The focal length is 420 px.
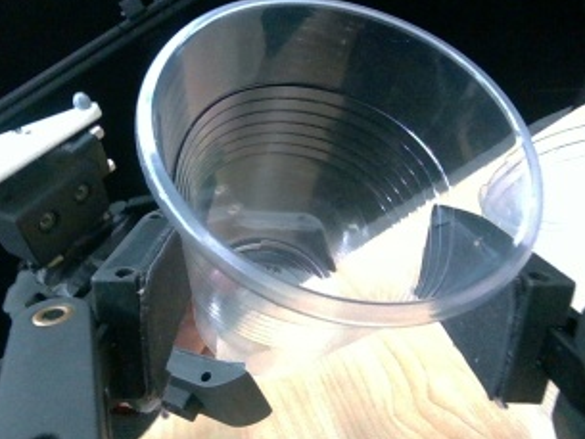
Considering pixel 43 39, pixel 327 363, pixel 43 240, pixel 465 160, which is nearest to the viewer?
pixel 465 160

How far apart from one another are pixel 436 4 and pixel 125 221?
106.9cm

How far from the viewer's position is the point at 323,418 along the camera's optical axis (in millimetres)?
299

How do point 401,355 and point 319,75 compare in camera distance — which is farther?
point 401,355

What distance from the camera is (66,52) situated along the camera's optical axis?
2.665 feet

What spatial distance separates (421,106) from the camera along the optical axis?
10.3 cm

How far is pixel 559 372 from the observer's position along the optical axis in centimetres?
7.8

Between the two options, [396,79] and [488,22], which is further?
[488,22]

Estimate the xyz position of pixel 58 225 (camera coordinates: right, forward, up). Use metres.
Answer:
(-0.100, 0.170, -0.002)

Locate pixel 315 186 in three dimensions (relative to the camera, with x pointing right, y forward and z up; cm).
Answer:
(0.8, 15.1, 1.2)

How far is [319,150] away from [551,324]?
81 millimetres

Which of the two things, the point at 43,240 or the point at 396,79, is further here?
the point at 43,240

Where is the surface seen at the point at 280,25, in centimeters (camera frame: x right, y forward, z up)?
(-0.3, 9.4, 4.4)

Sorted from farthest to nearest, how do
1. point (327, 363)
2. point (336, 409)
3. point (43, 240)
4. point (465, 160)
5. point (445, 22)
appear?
point (445, 22)
point (327, 363)
point (336, 409)
point (43, 240)
point (465, 160)

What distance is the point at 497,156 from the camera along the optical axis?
8.5 centimetres

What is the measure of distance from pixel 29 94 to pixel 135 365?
0.93 m

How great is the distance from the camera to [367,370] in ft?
1.04

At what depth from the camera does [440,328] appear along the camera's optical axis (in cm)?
31.9

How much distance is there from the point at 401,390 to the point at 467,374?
44mm

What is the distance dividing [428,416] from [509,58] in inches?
45.55

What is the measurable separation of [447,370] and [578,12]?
1.26 meters

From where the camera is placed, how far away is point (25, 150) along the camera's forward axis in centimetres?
15.9

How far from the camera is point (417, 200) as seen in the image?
115 mm
